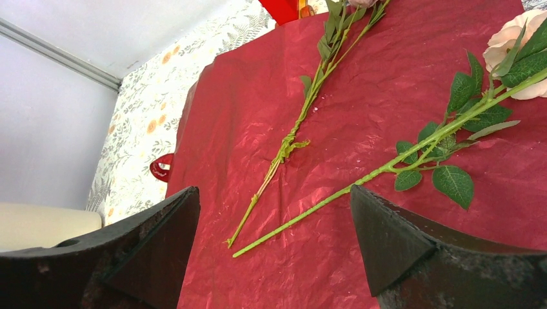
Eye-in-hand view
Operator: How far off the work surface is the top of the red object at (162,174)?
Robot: 0.019 m
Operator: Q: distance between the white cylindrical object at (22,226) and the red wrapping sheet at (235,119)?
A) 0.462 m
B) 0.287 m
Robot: A
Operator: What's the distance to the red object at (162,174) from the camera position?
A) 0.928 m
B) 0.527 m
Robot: B
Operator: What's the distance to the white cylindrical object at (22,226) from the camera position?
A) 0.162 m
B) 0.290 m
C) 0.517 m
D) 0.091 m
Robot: C
